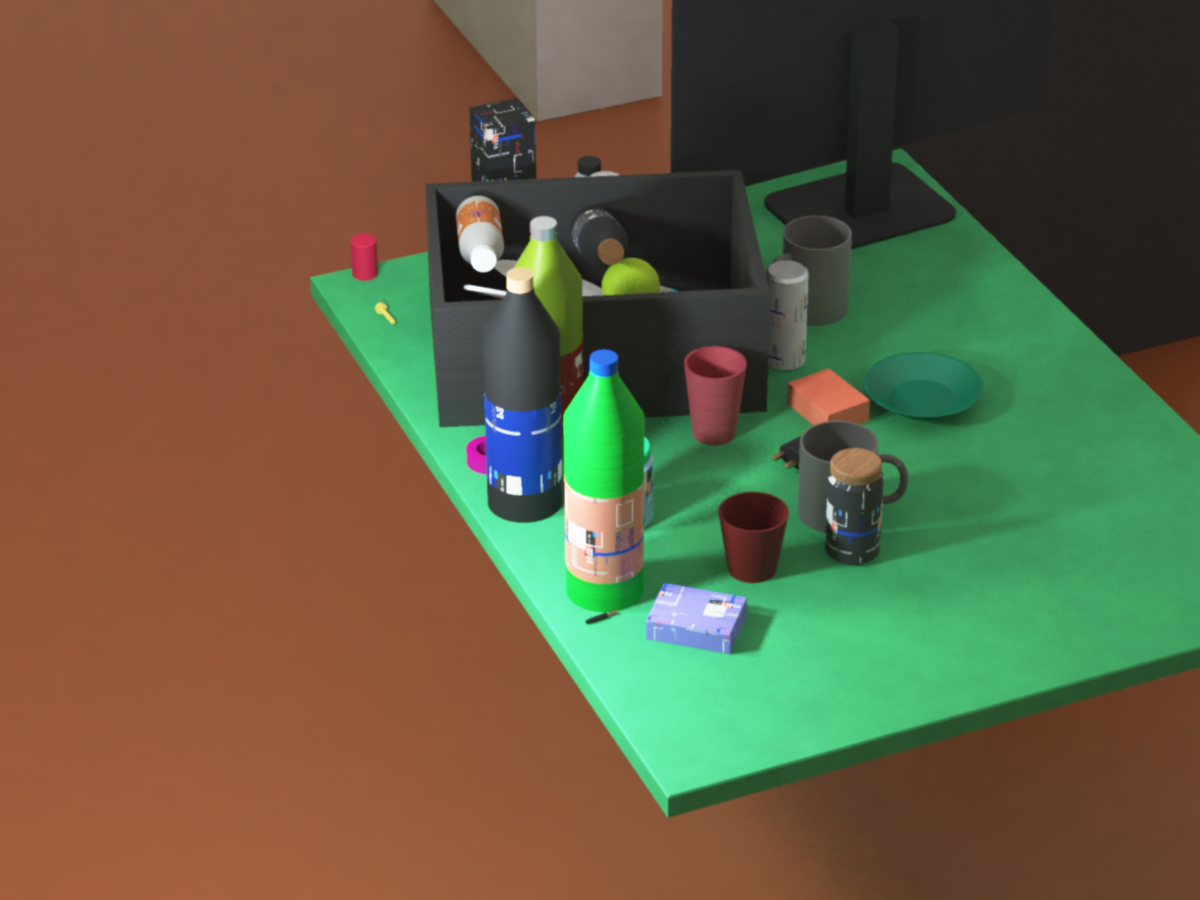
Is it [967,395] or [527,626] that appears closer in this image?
[967,395]

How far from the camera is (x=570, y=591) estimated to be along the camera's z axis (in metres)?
3.759

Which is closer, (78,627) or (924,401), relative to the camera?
(924,401)

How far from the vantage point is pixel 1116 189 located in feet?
17.467

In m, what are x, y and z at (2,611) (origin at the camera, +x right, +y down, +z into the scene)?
(-0.885, 0.239, 4.951)

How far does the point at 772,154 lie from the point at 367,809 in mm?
1053

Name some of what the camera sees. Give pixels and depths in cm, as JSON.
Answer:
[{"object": "can", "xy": [787, 315], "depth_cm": 410.7}, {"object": "block", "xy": [827, 399], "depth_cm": 404.9}]

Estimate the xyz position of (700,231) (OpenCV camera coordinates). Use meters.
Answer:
(0.128, -0.279, 4.268)

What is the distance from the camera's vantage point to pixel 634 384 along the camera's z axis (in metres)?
4.045

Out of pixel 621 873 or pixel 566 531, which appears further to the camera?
pixel 621 873

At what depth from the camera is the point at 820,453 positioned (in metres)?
3.906

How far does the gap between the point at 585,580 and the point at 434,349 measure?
518 mm

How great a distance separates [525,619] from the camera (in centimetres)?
492.9

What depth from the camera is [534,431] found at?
3821 millimetres

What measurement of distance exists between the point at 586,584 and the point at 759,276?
505 millimetres

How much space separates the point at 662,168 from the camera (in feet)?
19.851

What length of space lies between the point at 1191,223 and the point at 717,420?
1.680m

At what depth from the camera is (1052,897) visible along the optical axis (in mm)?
4418
